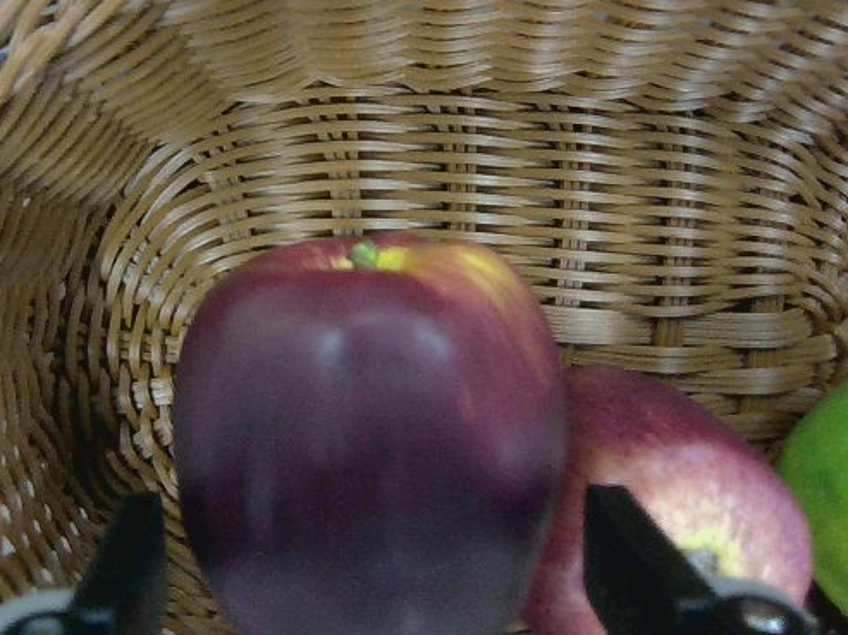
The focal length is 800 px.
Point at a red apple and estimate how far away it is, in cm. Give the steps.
Position in the image: (370, 434)
Endpoints: (176, 438), (565, 438)
Span in the image = 565 − 176 = 389 px
Actual span ≈ 8.1 cm
Depth = focal length × actual span / span in the image = 800 × 8.1 / 389 = 16.7 cm
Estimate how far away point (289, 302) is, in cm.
15.7
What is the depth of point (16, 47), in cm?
15.8
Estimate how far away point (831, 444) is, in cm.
20.4
